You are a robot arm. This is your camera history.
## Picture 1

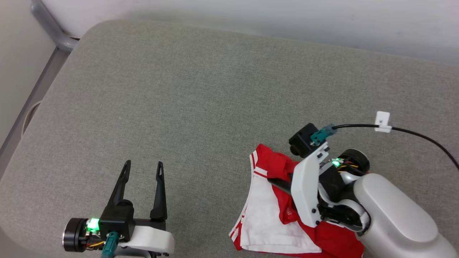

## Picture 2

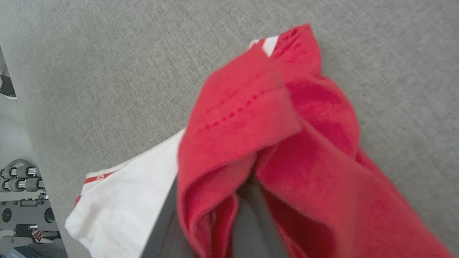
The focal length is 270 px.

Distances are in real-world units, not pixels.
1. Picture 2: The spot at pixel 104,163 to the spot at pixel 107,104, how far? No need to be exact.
44mm
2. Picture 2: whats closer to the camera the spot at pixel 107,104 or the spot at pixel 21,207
the spot at pixel 107,104
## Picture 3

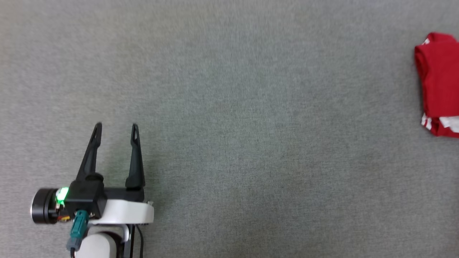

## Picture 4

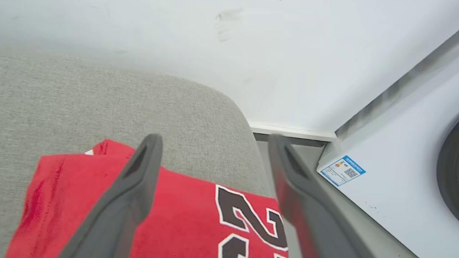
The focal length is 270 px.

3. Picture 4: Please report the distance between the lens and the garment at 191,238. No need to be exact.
201mm
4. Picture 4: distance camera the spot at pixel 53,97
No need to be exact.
257mm
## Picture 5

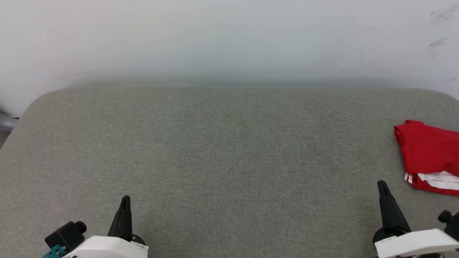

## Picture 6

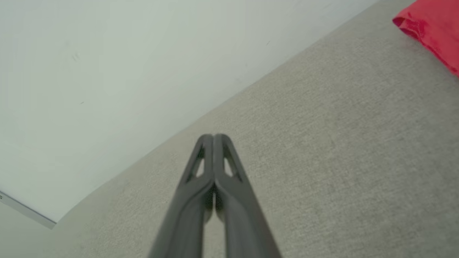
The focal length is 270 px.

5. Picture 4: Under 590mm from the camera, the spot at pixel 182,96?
yep
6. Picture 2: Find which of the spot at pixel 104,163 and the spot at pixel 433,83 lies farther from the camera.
the spot at pixel 104,163
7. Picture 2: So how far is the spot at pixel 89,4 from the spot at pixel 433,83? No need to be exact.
250mm
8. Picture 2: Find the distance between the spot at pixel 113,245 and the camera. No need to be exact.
150mm
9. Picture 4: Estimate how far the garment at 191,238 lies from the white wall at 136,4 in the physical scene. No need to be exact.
381mm
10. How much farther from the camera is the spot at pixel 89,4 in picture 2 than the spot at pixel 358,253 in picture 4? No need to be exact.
153mm
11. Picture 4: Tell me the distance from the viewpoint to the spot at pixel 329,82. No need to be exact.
658mm
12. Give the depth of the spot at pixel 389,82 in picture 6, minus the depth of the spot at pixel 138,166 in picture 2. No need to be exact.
95mm
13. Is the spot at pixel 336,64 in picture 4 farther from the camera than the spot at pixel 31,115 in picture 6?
nope
